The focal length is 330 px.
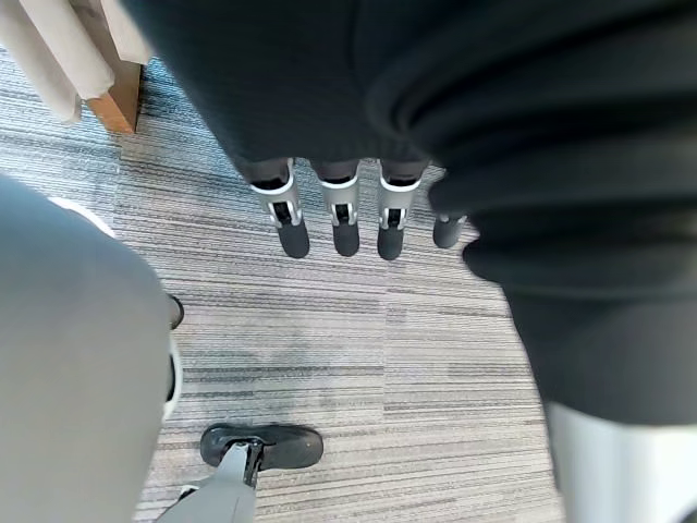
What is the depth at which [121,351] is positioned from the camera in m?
0.092

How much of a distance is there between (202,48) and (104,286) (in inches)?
2.71

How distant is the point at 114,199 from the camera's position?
490 mm

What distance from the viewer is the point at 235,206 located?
52.9cm

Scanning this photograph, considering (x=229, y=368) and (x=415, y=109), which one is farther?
(x=229, y=368)

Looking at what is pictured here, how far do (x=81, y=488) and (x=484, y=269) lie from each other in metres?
0.110

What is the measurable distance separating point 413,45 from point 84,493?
124 mm

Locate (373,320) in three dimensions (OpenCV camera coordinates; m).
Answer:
(0.026, 0.085, 0.574)

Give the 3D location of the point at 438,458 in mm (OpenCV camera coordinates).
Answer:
(148, 343, 611)

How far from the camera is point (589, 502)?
0.223 ft

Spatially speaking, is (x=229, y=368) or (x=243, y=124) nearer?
(x=243, y=124)

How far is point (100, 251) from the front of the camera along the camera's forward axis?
97mm

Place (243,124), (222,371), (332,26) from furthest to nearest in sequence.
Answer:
(222,371) → (243,124) → (332,26)

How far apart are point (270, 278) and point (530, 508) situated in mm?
690

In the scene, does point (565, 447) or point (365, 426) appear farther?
point (365, 426)

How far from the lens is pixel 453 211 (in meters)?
0.073

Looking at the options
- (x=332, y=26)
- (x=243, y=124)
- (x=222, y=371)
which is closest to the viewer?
(x=332, y=26)

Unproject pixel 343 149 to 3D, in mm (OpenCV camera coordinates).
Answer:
(-4, -32, 88)

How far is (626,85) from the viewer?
0.046m

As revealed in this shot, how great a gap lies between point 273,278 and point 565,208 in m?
0.510

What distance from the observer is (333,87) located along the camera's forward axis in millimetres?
68

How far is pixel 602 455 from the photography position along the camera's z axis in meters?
0.064
